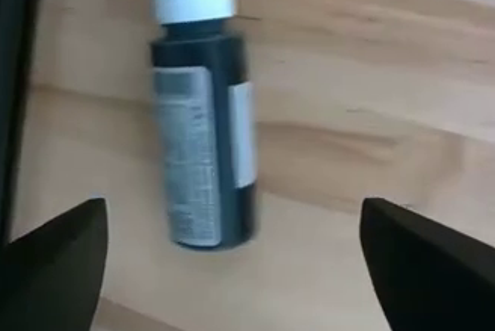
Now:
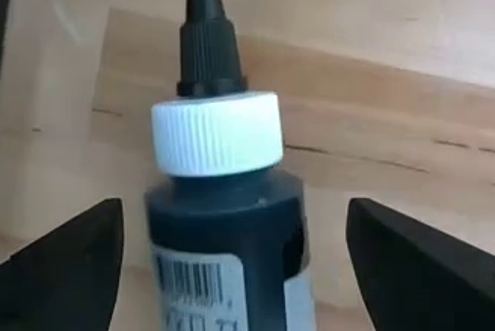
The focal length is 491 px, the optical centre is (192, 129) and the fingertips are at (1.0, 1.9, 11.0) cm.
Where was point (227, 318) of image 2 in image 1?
[197, 105]
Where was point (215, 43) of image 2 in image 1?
out of view
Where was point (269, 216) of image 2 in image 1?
[223, 45]
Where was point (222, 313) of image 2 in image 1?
[195, 103]
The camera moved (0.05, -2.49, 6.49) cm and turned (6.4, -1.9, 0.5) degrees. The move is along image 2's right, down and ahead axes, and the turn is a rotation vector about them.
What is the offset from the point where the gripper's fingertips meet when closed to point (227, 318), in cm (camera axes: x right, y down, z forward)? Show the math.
Match in image 1: (197, 105)
Lens distortion: small
Corrected for the turn = (197, 105) rotated by (-6.4, 1.9, -0.5) degrees = (213, 160)
Shift in y = 160 - 318 = -158 px
Pixels from centre = 160 - 129 = 31 px
Depth = (focal length * move down - pixels from centre * move ahead) / shift = (491 * (-2.49) - 31 * 6.49) / (-158) = (-1222.59 - 201.19) / (-158) = -1423.78 / (-158) = 9.0 cm
Right of the camera = (x - centre x) * depth / focal length = (227 - 192) * 9.0 / 491 = 0.6 cm
Down from the camera = (y - centre y) * depth / focal length = (318 - 129) * 9.0 / 491 = 3.5 cm
Offset = (right, down, depth) - fingertips = (0.6, 3.5, 9.0) - (1.0, 1.9, 11.0) = (-0.4, 1.6, -2.0) cm
Would the fingertips close on that exact spot? yes
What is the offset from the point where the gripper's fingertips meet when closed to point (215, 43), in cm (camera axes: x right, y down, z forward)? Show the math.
Match in image 1: out of view, so can't triangulate
Depth: about 9.4 cm
Right of the camera = (x - centre x) * depth / focal length = (215 - 192) * 9.4 / 491 = 0.4 cm
Down from the camera = (y - centre y) * depth / focal length = (43 - 129) * 9.4 / 491 = -1.6 cm
Offset = (right, down, depth) - fingertips = (0.4, -1.6, 9.4) - (1.0, 1.9, 11.0) = (-0.6, -3.5, -1.6) cm
Would the fingertips close on that exact spot? no
